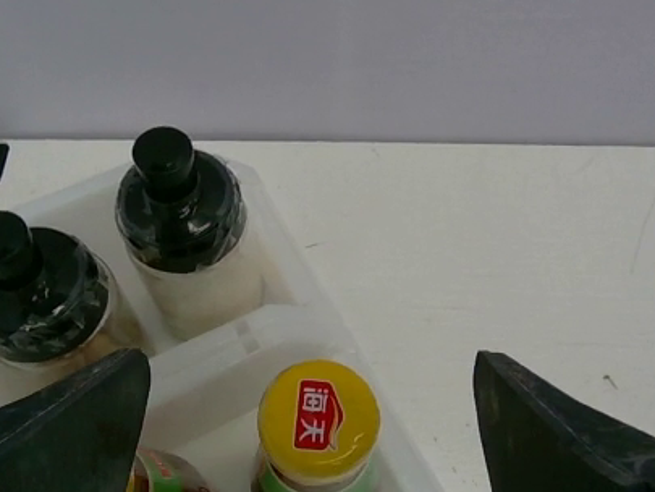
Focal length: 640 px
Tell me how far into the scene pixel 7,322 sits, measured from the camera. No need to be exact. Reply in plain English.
10 inches.
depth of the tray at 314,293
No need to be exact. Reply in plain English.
Depth: 14 inches.
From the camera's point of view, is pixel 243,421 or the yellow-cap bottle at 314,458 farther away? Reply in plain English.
Probably pixel 243,421.
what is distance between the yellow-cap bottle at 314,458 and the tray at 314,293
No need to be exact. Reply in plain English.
I get 8 inches.
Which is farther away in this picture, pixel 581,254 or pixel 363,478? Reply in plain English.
Farther: pixel 581,254
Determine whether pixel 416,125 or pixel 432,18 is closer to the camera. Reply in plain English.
I'd say pixel 432,18.
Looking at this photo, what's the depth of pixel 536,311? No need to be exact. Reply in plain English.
I'd say 15 inches.
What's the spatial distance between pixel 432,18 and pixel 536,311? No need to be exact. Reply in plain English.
Looks like 7 inches.
